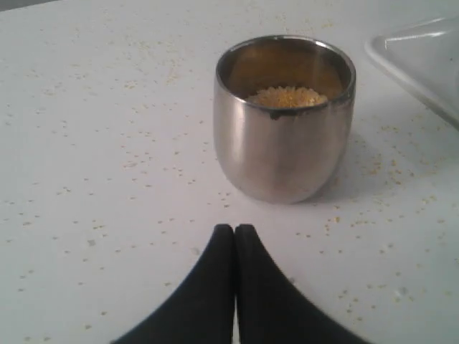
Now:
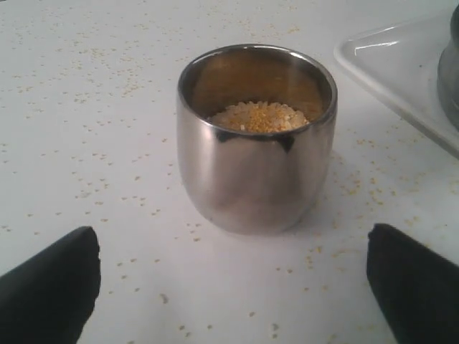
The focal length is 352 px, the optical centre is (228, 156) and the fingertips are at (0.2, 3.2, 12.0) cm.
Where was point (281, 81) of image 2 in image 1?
[307, 68]
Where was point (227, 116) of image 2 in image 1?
[258, 99]
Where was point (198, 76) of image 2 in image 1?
[234, 63]
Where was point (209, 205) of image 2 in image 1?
[238, 174]
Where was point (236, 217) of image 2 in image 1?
[262, 185]
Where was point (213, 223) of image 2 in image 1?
[242, 192]
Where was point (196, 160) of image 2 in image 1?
[228, 133]
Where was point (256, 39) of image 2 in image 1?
[289, 32]
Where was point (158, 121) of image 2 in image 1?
[196, 106]
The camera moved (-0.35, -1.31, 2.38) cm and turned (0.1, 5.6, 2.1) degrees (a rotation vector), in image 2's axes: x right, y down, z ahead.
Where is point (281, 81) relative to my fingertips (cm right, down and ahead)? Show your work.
In image 1: (307, 68)
Lens distortion: small
Corrected for the turn = (307, 68) rotated by (-0.1, -5.6, -2.1) degrees = (268, 68)
Shift in x = 268 - 281 = -13 px
Pixels from centre = 268 - 228 = 40 px
Depth = (focal length * move right - pixels from centre * move ahead) / shift = (352 * (-0.35) - 40 * 2.38) / (-13) = (-123.2 - 95.2) / (-13) = -218.4 / (-13) = 16.8 cm
Right of the camera = (x - centre x) * depth / focal length = (281 - 228) * 16.8 / 352 = 2.5 cm
Down from the camera = (y - centre y) * depth / focal length = (81 - 156) * 16.8 / 352 = -3.6 cm
Offset = (right, down, depth) - fingertips = (2.5, -3.6, 16.8) - (0.2, 3.2, 12.0) = (2.3, -6.8, 4.8) cm
Would closing now pinch that exact spot? no
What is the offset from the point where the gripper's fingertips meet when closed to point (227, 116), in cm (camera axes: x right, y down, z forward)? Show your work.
In image 1: (258, 99)
Lens distortion: small
Corrected for the turn = (258, 99) rotated by (-0.1, -5.6, -2.1) degrees = (221, 99)
Shift in y = 99 - 116 = -17 px
Pixels from centre = 99 - 156 = -57 px
Depth = (focal length * move down - pixels from centre * move ahead) / shift = (352 * (-1.31) - (-57) * 2.38) / (-17) = (-461.12 - (-135.66)) / (-17) = -325.46 / (-17) = 19.1 cm
Right of the camera = (x - centre x) * depth / focal length = (227 - 228) * 19.1 / 352 = -0.1 cm
Down from the camera = (y - centre y) * depth / focal length = (116 - 156) * 19.1 / 352 = -2.2 cm
Offset = (right, down, depth) - fingertips = (-0.1, -2.2, 19.1) - (0.2, 3.2, 12.0) = (-0.3, -5.4, 7.1) cm
Would closing now pinch that exact spot? no
